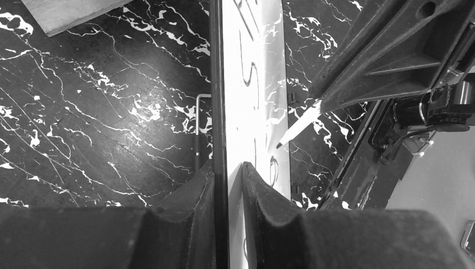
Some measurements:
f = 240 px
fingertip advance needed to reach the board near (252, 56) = 0.084 metres
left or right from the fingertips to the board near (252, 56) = right
